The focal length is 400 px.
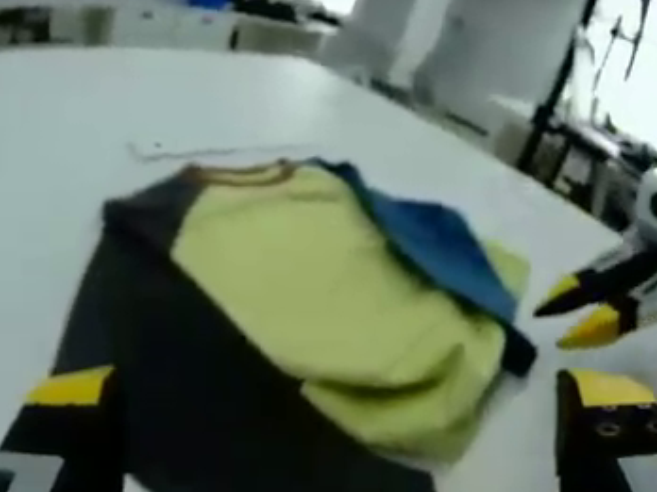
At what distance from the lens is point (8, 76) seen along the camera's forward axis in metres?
0.49

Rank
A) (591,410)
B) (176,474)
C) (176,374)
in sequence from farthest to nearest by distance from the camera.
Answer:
(176,374) → (176,474) → (591,410)

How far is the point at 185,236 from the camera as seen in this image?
31.4 centimetres

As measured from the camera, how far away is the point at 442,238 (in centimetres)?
40.9

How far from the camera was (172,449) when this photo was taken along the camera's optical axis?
168mm

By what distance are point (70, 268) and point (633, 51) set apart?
2.06 m

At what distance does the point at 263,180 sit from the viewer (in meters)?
0.43

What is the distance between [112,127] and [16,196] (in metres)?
0.20

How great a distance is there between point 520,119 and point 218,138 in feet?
6.49

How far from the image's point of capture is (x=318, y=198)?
0.43 meters

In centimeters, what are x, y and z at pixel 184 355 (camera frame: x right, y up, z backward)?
(-8.0, -6.2, -20.9)

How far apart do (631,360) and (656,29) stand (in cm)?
472.3

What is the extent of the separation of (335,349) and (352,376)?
27mm

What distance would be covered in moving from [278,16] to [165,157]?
2.53 meters

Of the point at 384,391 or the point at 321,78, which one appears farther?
the point at 321,78

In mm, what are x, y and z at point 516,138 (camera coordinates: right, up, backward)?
(1072, 595, -2050)

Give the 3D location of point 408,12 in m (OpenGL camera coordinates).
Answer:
(0.846, 2.449, -3.657)

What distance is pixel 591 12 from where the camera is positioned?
0.76 m

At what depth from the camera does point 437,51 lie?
14.519 ft

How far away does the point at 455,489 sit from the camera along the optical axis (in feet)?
0.65

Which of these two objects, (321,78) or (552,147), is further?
(552,147)

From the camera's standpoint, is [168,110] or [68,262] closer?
[68,262]

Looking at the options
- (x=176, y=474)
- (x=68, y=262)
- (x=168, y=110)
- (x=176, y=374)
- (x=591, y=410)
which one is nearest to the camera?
(x=591, y=410)
